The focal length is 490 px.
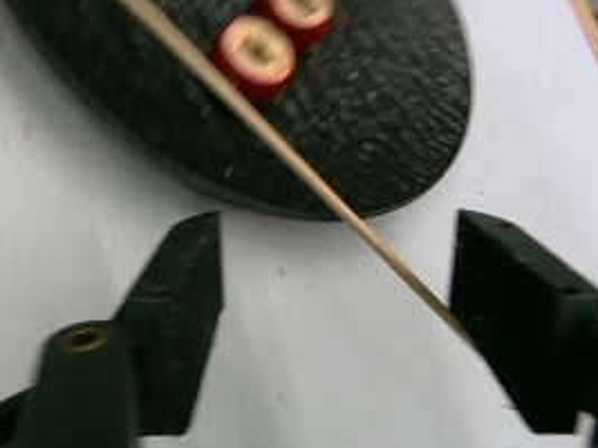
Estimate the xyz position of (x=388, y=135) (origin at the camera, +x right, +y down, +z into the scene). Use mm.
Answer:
(37, -37, 200)

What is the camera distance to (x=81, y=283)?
138mm

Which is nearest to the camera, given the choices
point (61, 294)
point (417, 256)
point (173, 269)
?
point (173, 269)

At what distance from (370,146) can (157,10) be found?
93 millimetres

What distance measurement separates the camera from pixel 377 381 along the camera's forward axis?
0.593 ft

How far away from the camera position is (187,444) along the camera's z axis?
140mm

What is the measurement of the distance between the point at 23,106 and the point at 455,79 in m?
0.18

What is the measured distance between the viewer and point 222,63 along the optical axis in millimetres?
157

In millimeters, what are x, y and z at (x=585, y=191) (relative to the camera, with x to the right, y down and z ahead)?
(179, -20, 303)

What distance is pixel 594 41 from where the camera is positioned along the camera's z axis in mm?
434

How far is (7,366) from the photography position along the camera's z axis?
123 mm

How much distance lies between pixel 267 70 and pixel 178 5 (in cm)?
4.5

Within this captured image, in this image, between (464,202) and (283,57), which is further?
(464,202)

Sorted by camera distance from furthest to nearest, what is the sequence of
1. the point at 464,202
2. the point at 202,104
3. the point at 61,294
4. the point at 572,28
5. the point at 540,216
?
the point at 572,28
the point at 540,216
the point at 464,202
the point at 202,104
the point at 61,294

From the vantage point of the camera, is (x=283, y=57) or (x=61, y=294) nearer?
(x=61, y=294)

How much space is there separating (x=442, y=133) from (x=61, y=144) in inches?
5.92

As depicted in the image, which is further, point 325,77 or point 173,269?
point 325,77

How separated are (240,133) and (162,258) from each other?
0.296 feet

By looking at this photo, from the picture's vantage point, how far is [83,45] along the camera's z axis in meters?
0.14

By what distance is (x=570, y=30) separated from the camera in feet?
1.19

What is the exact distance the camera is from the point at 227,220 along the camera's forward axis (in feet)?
0.55

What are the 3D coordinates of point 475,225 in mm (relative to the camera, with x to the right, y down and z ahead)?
(34, 0, 93)

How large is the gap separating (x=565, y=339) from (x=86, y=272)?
122 mm
